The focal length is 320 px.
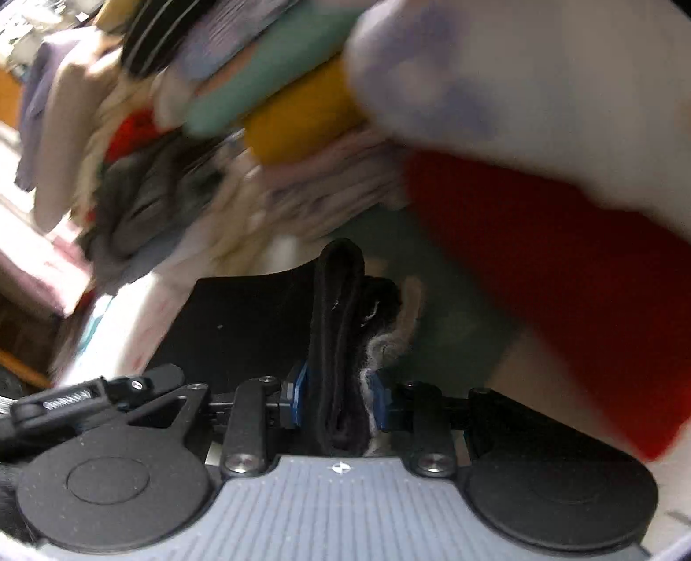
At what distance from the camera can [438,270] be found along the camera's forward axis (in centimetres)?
17.6

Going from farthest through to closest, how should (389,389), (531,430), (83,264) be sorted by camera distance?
(83,264) → (389,389) → (531,430)

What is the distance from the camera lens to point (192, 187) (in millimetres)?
247

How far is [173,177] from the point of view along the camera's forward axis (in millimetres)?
236

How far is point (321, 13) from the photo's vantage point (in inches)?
4.77

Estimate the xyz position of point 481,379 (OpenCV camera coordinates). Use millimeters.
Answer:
(59, 43, 129)

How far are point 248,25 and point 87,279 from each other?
93.9 centimetres

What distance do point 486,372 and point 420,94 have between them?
112mm

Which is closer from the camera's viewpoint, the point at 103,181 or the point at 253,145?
the point at 253,145

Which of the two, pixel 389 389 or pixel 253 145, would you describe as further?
pixel 253 145

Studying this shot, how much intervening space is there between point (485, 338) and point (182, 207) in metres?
0.241

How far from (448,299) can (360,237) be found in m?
0.090

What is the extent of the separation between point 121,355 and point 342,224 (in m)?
0.413

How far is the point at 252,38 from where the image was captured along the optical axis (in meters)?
0.131

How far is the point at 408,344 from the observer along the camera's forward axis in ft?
0.519

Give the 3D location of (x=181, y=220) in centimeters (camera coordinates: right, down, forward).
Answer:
(-13.9, -5.2, 25.0)

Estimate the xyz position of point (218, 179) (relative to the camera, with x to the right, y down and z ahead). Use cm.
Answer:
(-11.4, -9.2, 26.9)

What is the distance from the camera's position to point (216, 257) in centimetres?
27.3

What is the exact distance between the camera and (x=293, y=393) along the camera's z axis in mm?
99

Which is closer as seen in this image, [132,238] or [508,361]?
[508,361]

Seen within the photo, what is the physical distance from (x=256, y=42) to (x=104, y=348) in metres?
0.614

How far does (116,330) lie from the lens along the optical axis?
492 mm

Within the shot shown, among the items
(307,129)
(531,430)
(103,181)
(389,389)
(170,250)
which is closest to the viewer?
(531,430)
